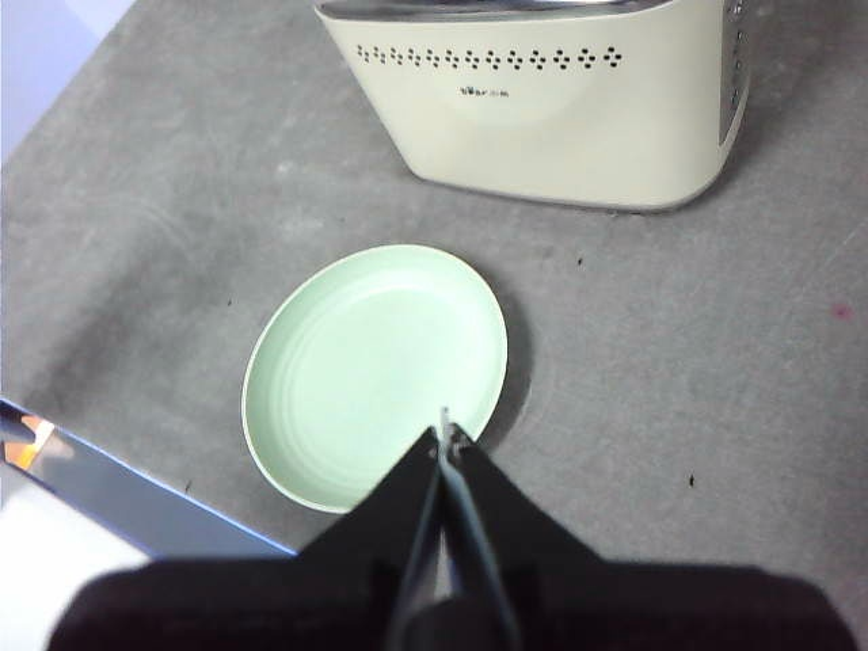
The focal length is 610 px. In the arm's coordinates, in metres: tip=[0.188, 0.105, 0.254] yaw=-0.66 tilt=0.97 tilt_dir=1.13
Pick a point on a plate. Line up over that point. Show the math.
Plate: pixel (389, 338)
Spot straight below the gripper: (580, 604)
Offset right in the picture ≈ -0.115 m
Offset up in the picture ≈ 0.181 m
Picture right, in the arm's axes = (cos(yaw), sin(yaw)) = (cos(-0.66), sin(-0.66)) = (0.790, -0.613)
Picture up, in the arm's axes = (-sin(yaw), cos(yaw)) = (0.613, 0.790)
Move = offset right * picture right + offset up * picture up = -0.115 * (0.790, -0.613) + 0.181 * (0.613, 0.790) = (0.020, 0.213) m
Goal = tip + move = (0.188, 0.105) + (0.020, 0.213) = (0.208, 0.318) m
Distance to move = sqrt(0.020^2 + 0.213^2) = 0.214 m
Lined up to begin with (within 0.02 m)? 0.214 >= 0.02, so no
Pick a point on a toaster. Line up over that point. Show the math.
Toaster: pixel (589, 102)
Spot straight below the gripper: (580, 604)
Offset right in the picture ≈ 0.048 m
Offset up in the picture ≈ 0.238 m
Picture right, in the arm's axes = (cos(yaw), sin(yaw)) = (cos(-0.66), sin(-0.66)) = (0.790, -0.613)
Picture up, in the arm's axes = (-sin(yaw), cos(yaw)) = (0.613, 0.790)
Move = offset right * picture right + offset up * picture up = 0.048 * (0.790, -0.613) + 0.238 * (0.613, 0.790) = (0.184, 0.159) m
Goal = tip + move = (0.188, 0.105) + (0.184, 0.159) = (0.372, 0.264) m
Distance to move = sqrt(0.184^2 + 0.159^2) = 0.243 m
Lined up to begin with (within 0.02 m)? 0.243 >= 0.02, so no
